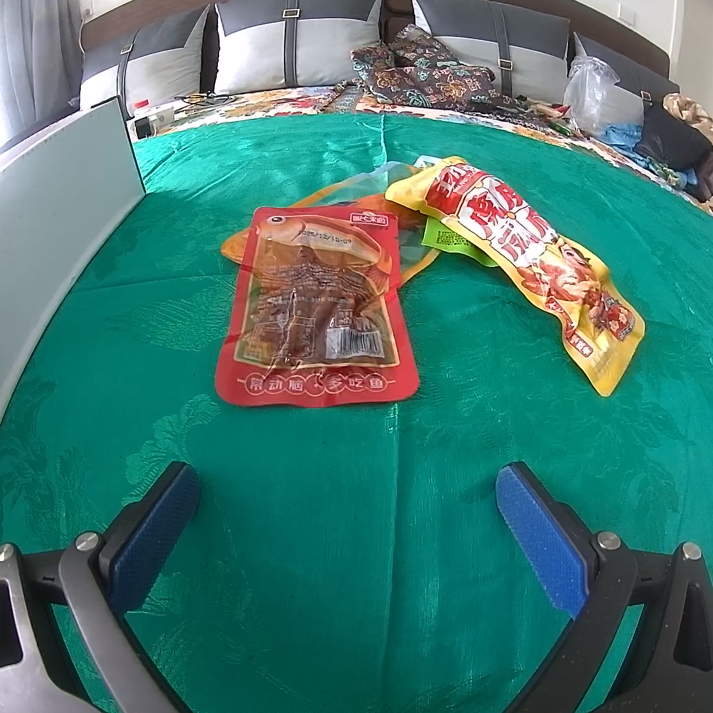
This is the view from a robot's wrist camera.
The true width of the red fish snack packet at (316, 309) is 2.8 inches.
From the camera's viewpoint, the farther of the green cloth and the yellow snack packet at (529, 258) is the yellow snack packet.
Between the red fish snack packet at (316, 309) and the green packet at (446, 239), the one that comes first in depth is the red fish snack packet.
